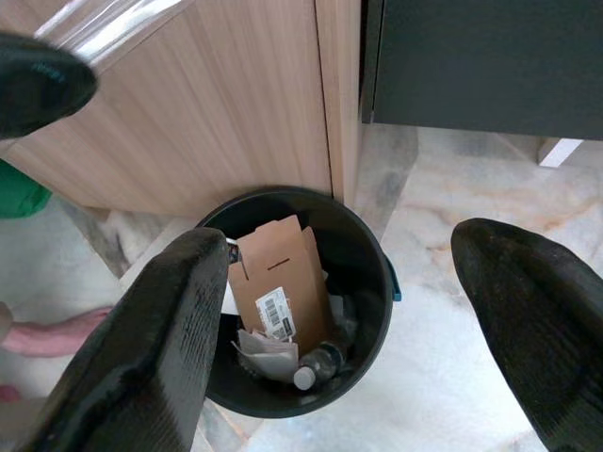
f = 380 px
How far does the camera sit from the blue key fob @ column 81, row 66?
not found
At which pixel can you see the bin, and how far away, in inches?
column 283, row 195, 22.5 in
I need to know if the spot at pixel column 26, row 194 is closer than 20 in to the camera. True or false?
false
